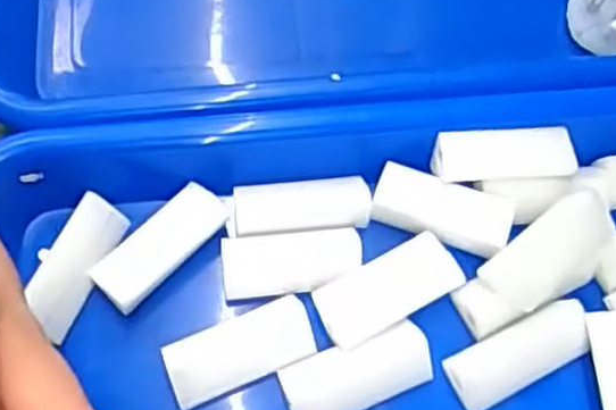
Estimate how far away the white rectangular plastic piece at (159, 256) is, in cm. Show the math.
Endpoints: (105, 296), (215, 195)
Actual size ≈ 5.0 cm
Size in the image = sqrt((215 - 105)^2 + (296 - 195)^2) = 149 px
Focal length ≈ 800 px
Depth = focal length * actual size / size in the image = 800 * 5.0 / 149 = 26.8 cm
